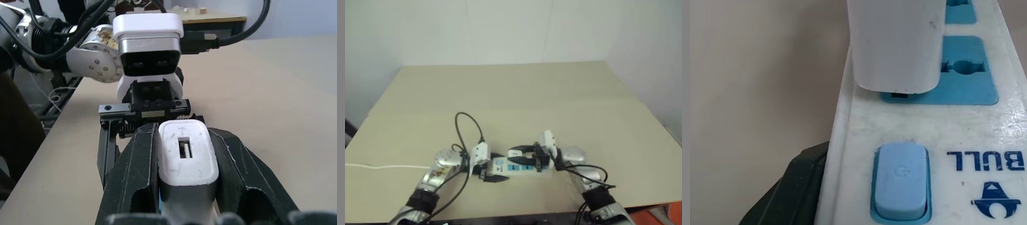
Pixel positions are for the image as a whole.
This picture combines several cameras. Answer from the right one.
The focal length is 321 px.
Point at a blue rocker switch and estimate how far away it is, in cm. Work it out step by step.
Location: (901, 184)
Edges: (900, 142), (900, 221)
Size in the image = 221 - 142 = 79 px
True size: about 1.8 cm
Distance = focal length * true size / size in the image = 321 * 1.8 / 79 = 7.3 cm
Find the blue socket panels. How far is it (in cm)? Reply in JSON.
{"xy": [970, 69], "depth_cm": 10.2}
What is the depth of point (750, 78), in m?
0.140
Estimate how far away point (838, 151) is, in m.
0.078
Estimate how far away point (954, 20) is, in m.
0.119
